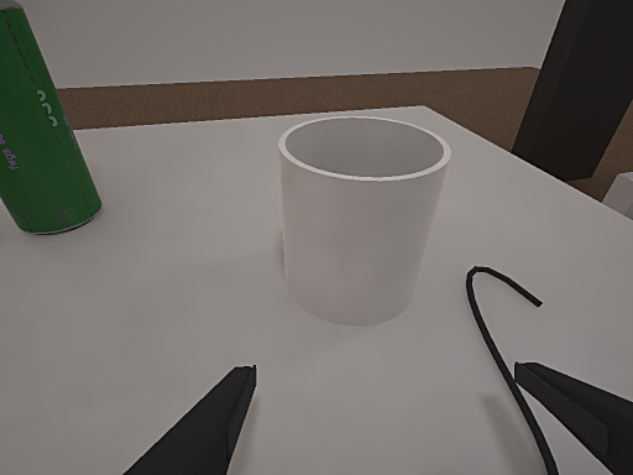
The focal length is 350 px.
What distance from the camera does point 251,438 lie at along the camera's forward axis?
0.441 ft

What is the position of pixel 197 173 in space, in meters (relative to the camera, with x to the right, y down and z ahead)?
(-0.109, -0.058, 0.318)

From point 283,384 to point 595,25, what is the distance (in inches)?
85.14

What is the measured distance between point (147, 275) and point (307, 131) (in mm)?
126

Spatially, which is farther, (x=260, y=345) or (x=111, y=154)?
(x=111, y=154)

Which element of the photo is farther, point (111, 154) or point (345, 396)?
point (111, 154)

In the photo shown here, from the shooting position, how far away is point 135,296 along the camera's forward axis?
19.4cm

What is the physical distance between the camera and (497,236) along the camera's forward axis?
24.4 centimetres

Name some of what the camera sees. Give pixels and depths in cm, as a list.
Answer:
- mug (357, 220): 14.1 cm
- can (37, 139): 20.5 cm

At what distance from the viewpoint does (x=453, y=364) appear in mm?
162

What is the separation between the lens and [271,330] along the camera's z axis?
17.6cm

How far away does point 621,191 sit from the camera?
3.816 feet

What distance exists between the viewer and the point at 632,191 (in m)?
1.13

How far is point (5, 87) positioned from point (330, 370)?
0.736 ft

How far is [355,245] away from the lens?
14.8cm

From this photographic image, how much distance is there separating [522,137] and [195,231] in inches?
85.33

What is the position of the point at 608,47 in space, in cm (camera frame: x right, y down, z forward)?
(139.2, -90.3, 165.7)
